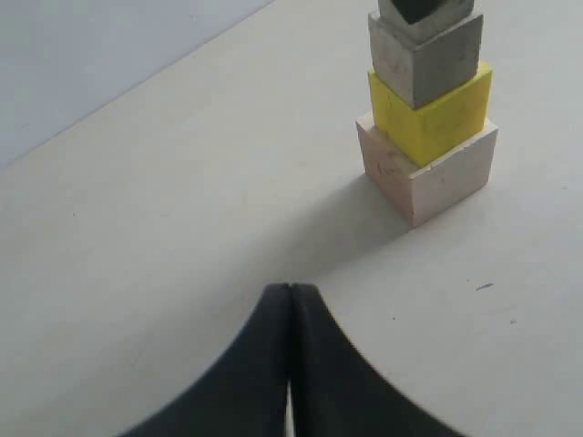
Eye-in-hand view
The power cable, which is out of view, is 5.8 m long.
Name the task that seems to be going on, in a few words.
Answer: Stacking blocks
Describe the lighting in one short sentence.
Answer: The lighting is soft, with a faint shadow on the pale surface.
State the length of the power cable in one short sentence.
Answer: The power cable is 5.8 m long.
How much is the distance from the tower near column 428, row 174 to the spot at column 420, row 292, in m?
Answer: 0.101 m.
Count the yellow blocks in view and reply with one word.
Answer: One
